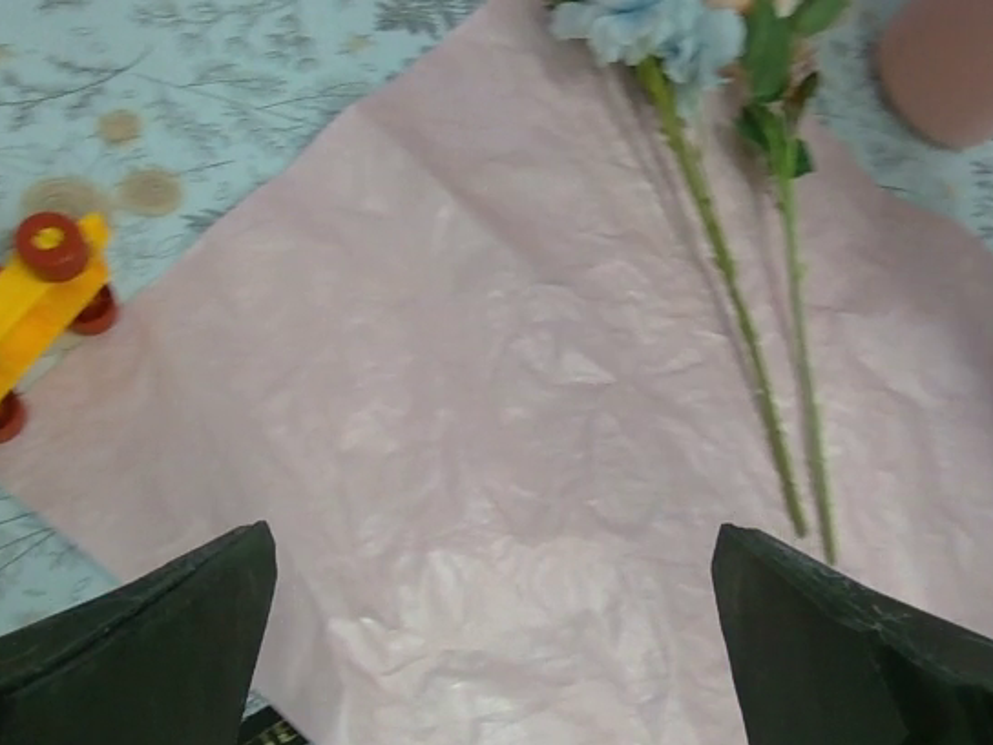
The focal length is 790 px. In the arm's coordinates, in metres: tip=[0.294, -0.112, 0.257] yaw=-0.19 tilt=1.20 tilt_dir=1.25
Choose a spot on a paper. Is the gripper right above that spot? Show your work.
Paper: at (424, 369)
Going straight down, the gripper lands at: (335, 635)
Gap right in the image ~ 0.037 m
Gap up in the image ~ 0.138 m
Image right, in the arm's axes = (cos(yaw), sin(yaw)) = (cos(-0.19), sin(-0.19)) = (0.982, -0.189)
Image up, in the arm's axes = (-sin(yaw), cos(yaw)) = (0.189, 0.982)
Move = gap right * image right + gap up * image up = 0.037 * (0.982, -0.189) + 0.138 * (0.189, 0.982) = (0.062, 0.129) m
Target = tip + move = (0.294, -0.112) + (0.062, 0.129) = (0.356, 0.017) m
Length of the move = sqrt(0.062**2 + 0.129**2) = 0.143 m
Lined up (within 0.02 m)? 0.143 >= 0.02, so no
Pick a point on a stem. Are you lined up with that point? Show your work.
Stem: at (648, 72)
Going straight down, the gripper lands at: (335, 635)
Gap right in the image ~ 0.164 m
Gap up in the image ~ 0.343 m
Image right, in the arm's axes = (cos(yaw), sin(yaw)) = (cos(-0.19), sin(-0.19)) = (0.982, -0.189)
Image up, in the arm's axes = (-sin(yaw), cos(yaw)) = (0.189, 0.982)
Move = gap right * image right + gap up * image up = 0.164 * (0.982, -0.189) + 0.343 * (0.189, 0.982) = (0.226, 0.306) m
Target = tip + move = (0.294, -0.112) + (0.226, 0.306) = (0.520, 0.194) m
Length of the move = sqrt(0.226**2 + 0.306**2) = 0.380 m
Lined up (within 0.02 m)? 0.380 >= 0.02, so no
